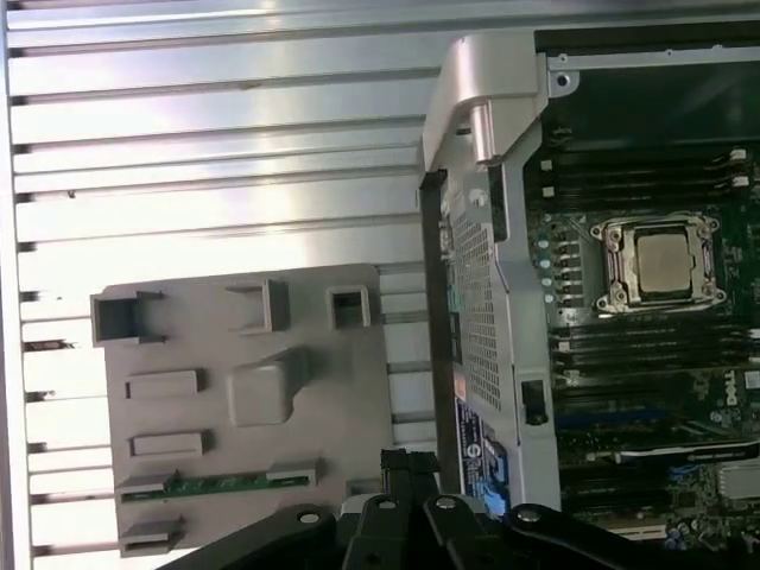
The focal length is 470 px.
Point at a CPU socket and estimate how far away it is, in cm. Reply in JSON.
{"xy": [660, 267], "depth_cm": 35.6}
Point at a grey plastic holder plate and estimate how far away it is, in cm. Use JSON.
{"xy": [170, 385], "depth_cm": 35.3}
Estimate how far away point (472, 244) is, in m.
0.270
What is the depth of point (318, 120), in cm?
37.9
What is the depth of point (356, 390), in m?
0.365
